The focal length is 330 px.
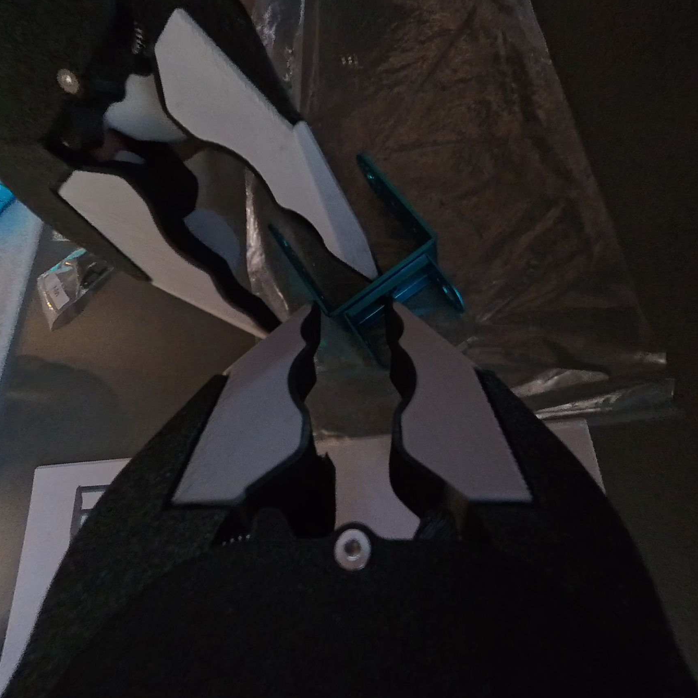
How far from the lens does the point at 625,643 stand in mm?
46

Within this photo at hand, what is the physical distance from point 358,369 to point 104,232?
11.4 centimetres

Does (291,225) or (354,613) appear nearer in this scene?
(354,613)

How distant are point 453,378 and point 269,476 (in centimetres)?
5.4

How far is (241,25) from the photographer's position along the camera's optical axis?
89mm

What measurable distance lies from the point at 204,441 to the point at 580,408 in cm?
13.0

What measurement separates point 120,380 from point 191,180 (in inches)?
4.93

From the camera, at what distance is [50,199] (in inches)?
4.66

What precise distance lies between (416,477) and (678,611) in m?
0.11

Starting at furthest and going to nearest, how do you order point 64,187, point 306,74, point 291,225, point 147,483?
point 306,74 → point 291,225 → point 64,187 → point 147,483

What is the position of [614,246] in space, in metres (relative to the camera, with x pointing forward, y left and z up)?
(0.132, -0.110, 0.043)

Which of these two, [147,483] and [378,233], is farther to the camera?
[378,233]

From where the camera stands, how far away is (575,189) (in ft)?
0.46

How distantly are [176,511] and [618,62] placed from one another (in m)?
0.24

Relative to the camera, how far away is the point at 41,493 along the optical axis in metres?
0.20

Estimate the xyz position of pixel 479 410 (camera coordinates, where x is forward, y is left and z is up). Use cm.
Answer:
(8.2, -3.3, -1.5)

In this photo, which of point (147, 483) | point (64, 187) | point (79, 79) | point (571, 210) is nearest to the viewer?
point (147, 483)

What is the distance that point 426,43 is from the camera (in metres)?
0.18

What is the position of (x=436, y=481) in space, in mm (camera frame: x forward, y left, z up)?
(67, -18, -27)

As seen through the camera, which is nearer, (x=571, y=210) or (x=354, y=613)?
(x=354, y=613)

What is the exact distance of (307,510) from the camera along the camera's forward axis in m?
0.15

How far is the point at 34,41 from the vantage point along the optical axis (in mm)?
90

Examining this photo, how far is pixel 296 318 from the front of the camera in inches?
4.67
